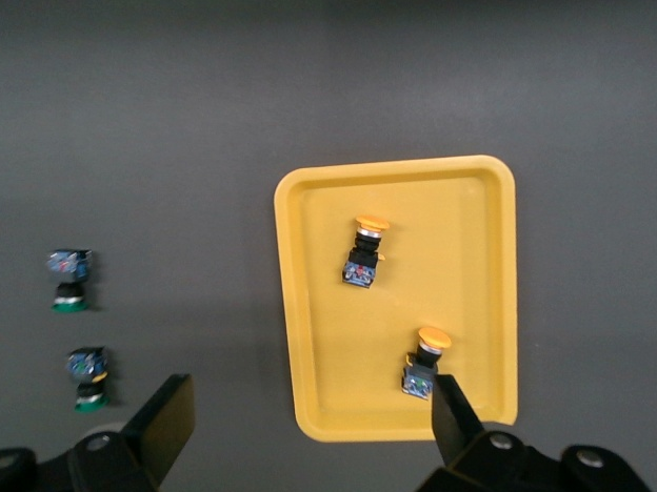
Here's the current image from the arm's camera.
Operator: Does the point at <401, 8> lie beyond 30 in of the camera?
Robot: No
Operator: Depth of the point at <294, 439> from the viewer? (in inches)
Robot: 21.4
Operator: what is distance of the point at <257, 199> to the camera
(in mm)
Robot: 499
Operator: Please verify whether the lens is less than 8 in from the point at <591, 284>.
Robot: No
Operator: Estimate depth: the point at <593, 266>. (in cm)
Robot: 47.1
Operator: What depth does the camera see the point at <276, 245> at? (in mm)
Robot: 505
